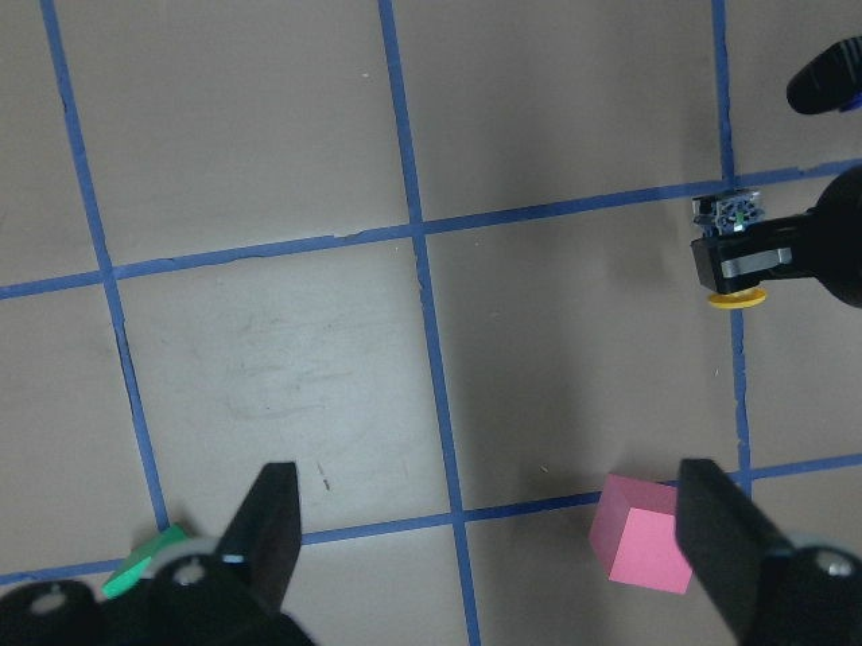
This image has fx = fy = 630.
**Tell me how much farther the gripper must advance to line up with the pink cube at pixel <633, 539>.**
About 10.8 in.

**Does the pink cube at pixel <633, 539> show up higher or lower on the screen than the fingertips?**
The pink cube at pixel <633, 539> is lower in the frame.

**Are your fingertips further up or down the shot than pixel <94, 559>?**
In the shot, the fingertips appear further up.

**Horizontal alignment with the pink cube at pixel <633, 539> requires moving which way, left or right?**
Hmm, right.

